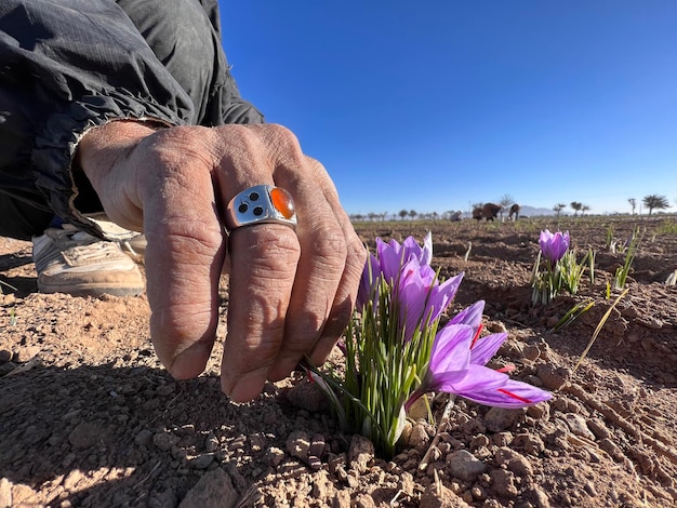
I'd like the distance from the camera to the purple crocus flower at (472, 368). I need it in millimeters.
approximately 145 mm
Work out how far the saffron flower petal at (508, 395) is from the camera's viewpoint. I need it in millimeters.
approximately 138 mm
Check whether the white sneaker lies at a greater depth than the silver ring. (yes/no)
yes
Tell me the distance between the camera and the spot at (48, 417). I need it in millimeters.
approximately 172 mm
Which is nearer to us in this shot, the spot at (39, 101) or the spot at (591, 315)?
the spot at (39, 101)
